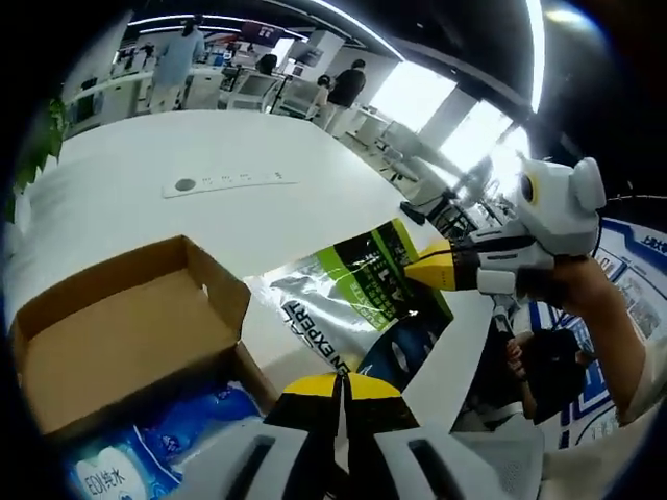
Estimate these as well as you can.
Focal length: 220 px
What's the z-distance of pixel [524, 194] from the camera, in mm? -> 123
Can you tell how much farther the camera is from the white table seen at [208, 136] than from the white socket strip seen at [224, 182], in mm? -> 81
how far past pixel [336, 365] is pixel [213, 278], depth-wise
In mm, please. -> 39
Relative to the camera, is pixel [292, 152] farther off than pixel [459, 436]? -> Yes
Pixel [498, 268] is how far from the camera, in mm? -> 133
